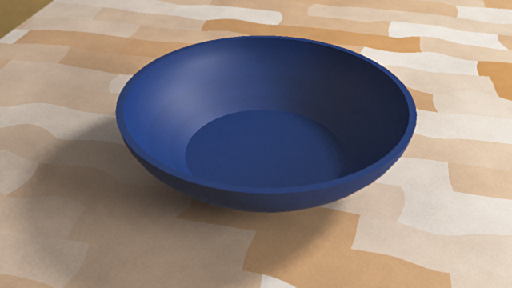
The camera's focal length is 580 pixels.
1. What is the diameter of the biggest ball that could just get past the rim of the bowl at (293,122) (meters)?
0.125
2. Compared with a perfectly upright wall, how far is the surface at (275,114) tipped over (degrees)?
89
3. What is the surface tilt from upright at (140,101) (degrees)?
29
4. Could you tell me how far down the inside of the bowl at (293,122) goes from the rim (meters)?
0.029
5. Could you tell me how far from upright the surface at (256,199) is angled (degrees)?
14
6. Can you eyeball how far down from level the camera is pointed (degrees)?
35
